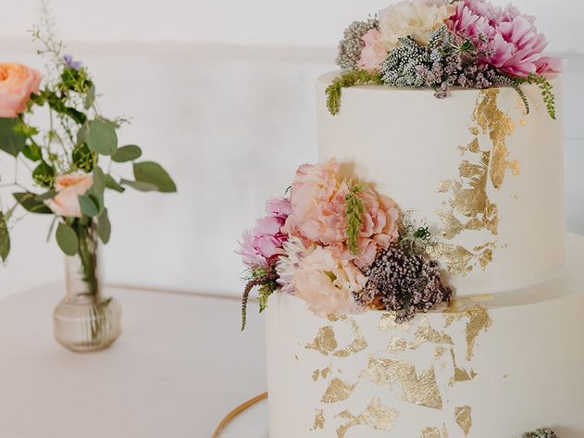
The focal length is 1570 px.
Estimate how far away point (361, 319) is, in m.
1.01
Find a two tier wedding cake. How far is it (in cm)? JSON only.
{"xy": [441, 281], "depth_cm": 102.1}
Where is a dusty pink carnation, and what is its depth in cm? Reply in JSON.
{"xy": [331, 214], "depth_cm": 100.1}
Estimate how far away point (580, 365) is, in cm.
103.6
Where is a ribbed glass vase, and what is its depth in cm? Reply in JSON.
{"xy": [86, 302], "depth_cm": 142.1}
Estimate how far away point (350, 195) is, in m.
1.00
